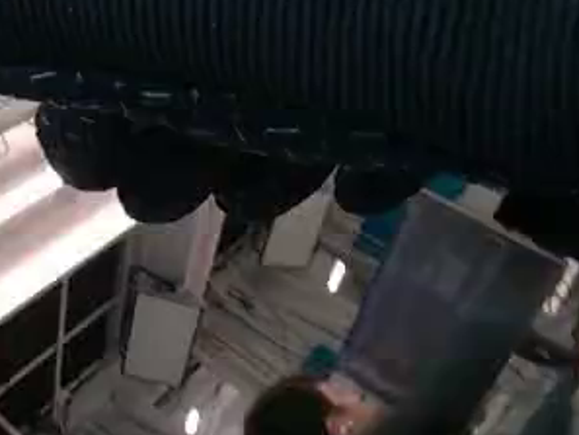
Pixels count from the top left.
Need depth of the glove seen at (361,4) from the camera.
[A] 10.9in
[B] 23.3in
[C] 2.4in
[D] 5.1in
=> C
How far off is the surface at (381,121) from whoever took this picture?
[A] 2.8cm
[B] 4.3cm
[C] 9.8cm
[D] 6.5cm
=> D
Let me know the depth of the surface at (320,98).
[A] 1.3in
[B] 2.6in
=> B
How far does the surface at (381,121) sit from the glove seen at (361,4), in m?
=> 0.009m
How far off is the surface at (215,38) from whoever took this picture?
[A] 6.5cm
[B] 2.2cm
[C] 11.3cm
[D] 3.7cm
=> A
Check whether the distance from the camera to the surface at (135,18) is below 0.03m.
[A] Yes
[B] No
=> B
